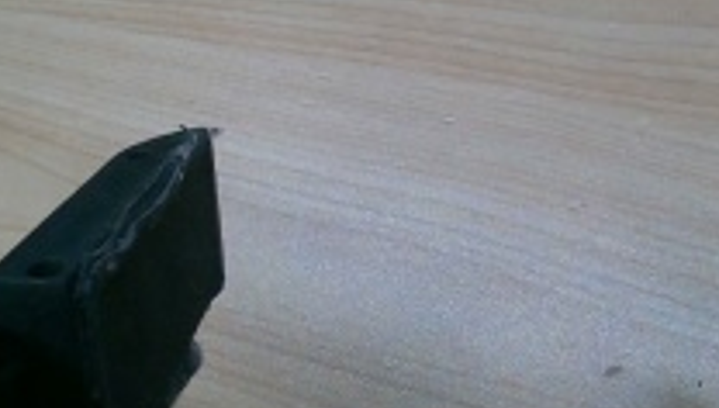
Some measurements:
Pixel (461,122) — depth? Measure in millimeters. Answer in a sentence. The distance from the camera to pixel (461,122) is 149 mm.
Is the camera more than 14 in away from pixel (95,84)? no
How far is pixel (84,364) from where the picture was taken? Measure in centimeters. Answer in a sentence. Seen from the camera, pixel (84,364) lies at a depth of 6.9 cm.
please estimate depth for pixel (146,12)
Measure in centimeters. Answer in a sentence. The camera sees pixel (146,12) at a depth of 18.2 cm.
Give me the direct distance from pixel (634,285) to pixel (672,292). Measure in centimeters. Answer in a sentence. The actual distance between pixel (634,285) and pixel (672,292) is close to 0.6 cm.
